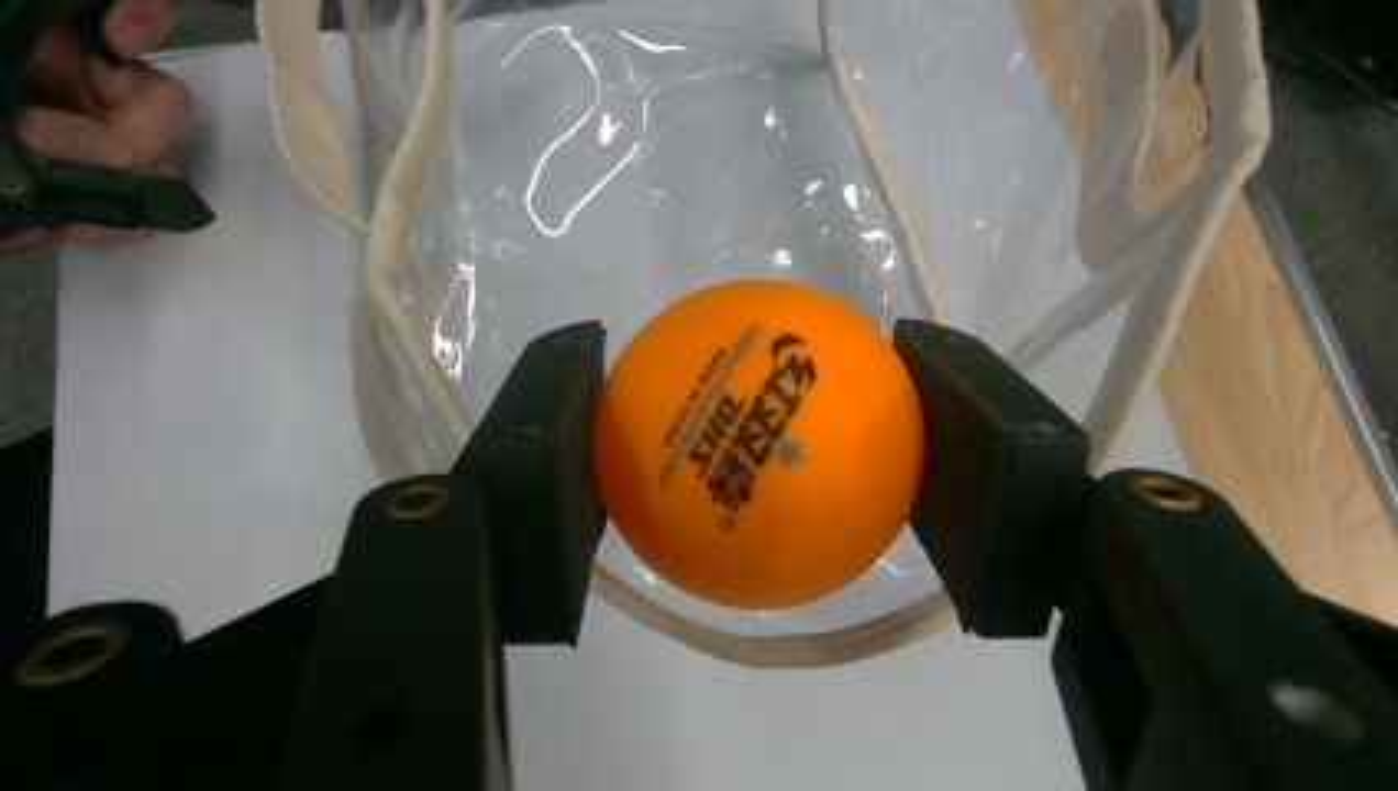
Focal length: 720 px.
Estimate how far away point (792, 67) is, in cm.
37.3
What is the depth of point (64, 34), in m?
0.273
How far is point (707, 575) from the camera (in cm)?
8.8
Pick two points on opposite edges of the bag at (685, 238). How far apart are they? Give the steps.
Actual size: about 14.2 cm
Endpoints: (367, 238), (1211, 238)
Size in pixels = 1211 - 367 = 844 px
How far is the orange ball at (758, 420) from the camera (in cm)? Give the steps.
Actual size: about 4.2 cm
Endpoints: (758, 281), (758, 608)
Size in pixels = 608 - 281 = 327 px
Distance = focal length * actual size / size in pixels = 720 * 4.2 / 327 = 9.2 cm
